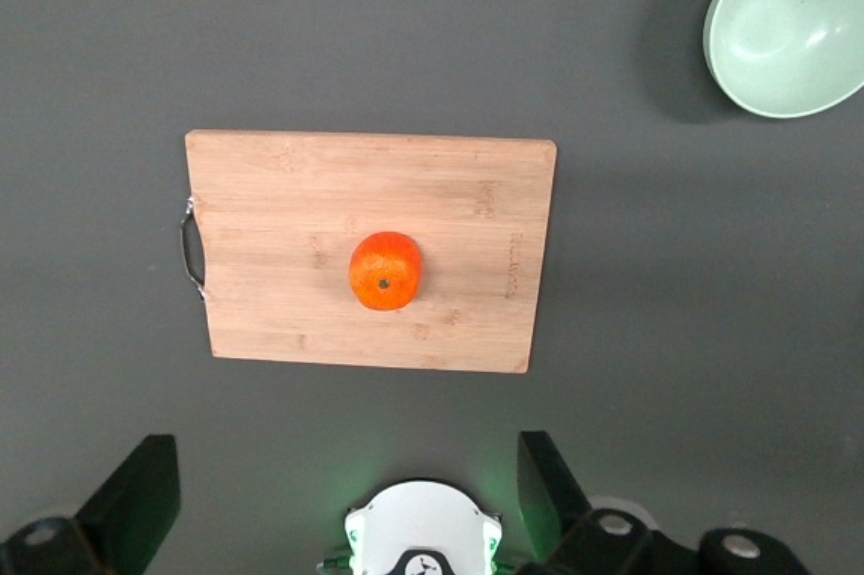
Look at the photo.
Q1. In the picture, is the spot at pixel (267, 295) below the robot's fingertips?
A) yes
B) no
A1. B)

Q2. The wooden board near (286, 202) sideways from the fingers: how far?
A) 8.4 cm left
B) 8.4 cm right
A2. A)

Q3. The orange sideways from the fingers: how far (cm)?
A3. 1.0 cm right

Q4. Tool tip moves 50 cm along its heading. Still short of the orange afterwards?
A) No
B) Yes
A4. A)

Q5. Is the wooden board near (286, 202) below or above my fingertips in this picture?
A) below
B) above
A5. B)

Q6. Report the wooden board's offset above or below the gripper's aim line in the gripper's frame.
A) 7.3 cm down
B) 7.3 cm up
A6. B)

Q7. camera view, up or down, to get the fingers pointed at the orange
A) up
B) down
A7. A)

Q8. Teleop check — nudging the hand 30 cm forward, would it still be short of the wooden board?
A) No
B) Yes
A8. B)

